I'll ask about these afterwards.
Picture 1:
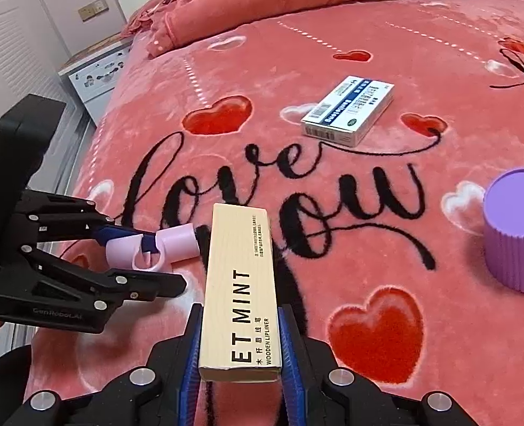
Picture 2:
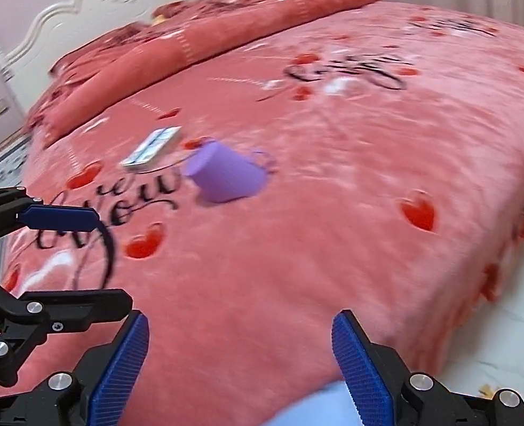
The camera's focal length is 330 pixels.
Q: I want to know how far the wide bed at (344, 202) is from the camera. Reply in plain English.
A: The depth at the wide bed at (344, 202) is 333 mm.
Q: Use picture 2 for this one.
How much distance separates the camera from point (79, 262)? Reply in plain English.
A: Relative to the camera, point (79, 262) sits at a depth of 360 mm.
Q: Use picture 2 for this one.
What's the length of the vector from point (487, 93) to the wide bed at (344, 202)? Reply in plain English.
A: As the crow flies, point (487, 93) to the wide bed at (344, 202) is 386 mm.
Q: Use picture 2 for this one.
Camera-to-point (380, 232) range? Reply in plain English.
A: Point (380, 232) lies at roughly 301 mm from the camera.
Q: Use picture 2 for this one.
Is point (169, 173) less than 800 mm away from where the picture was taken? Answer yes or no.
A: yes
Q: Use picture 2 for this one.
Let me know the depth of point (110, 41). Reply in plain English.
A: The image puts point (110, 41) at a depth of 1640 mm.
